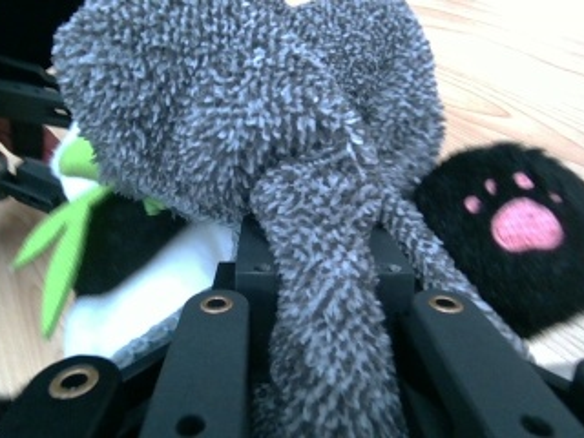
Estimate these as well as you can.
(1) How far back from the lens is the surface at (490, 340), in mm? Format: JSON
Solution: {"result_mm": 64}
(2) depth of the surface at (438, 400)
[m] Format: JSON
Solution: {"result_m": 0.063}
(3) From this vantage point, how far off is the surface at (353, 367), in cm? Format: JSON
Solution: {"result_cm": 6.6}
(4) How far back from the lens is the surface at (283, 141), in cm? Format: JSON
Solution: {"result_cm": 8.7}
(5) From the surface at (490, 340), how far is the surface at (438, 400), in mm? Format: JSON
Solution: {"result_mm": 12}
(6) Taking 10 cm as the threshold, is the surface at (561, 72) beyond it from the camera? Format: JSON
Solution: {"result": true}
